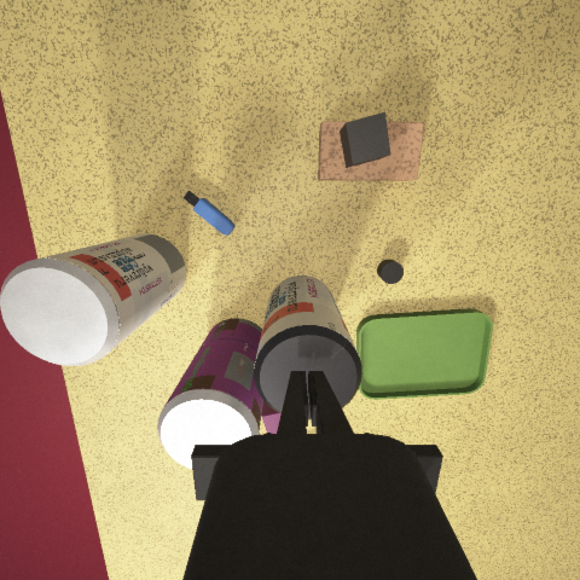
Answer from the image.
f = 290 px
Judging by the wrist camera, the tool tip reaches alignment with the can located at x=90, y=297 by moving up.
Expressed in the hand's own frame, the displacement to the block located at x=365, y=139 is 43 mm right, 136 mm up and 81 mm forward.
Relative to the end effector, the plug falls on the left.
The fingertips would draw level with the spot at x=407, y=219 after a forward move of 130 mm.
For pointing at the cap, the required shift in the wrist image is up.
